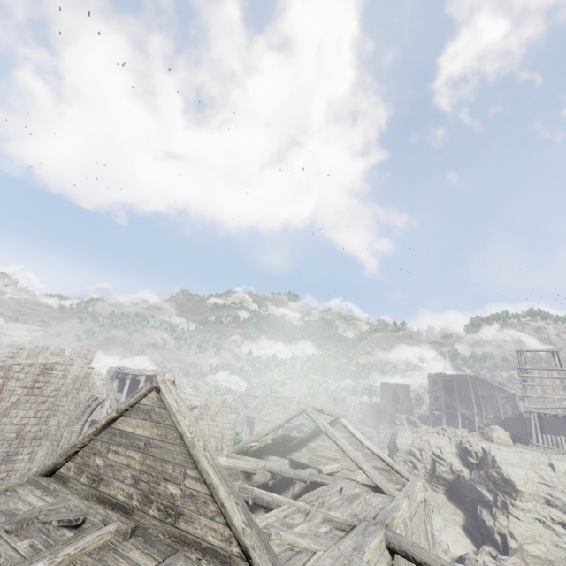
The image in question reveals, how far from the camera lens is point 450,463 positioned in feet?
70.9

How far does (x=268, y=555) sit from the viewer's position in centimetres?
482

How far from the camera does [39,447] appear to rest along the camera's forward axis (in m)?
20.7

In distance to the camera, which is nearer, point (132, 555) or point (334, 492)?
point (132, 555)

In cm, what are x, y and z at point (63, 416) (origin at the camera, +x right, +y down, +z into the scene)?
(-1681, 1025, 2164)

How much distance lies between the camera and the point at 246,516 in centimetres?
527

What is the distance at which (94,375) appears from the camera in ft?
73.2

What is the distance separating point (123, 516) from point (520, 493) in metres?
22.4

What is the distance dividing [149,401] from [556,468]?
2531cm

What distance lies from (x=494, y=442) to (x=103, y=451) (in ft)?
99.1

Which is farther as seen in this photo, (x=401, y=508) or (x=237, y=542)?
(x=401, y=508)

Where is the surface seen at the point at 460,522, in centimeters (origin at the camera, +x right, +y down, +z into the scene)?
(1196, 1614, 1909)

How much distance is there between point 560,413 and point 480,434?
6.42 m

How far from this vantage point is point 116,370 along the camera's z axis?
1313 inches

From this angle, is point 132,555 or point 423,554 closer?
point 132,555

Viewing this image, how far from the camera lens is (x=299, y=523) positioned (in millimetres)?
7984

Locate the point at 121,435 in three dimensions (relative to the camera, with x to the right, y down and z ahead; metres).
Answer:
(-4.33, 4.09, 7.59)

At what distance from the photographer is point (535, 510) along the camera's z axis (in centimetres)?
1688

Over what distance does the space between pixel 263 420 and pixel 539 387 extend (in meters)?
34.5

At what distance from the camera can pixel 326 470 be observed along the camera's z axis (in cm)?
1522

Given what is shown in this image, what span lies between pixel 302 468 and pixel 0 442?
20.3 meters

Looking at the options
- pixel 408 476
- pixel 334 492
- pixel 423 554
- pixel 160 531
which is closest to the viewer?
pixel 160 531

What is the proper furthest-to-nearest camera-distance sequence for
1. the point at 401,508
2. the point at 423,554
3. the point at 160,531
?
the point at 401,508, the point at 423,554, the point at 160,531
